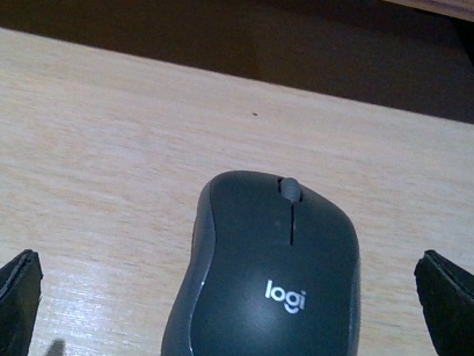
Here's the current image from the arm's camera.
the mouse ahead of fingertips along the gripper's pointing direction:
11 millimetres
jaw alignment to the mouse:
14 millimetres right; 25 millimetres down
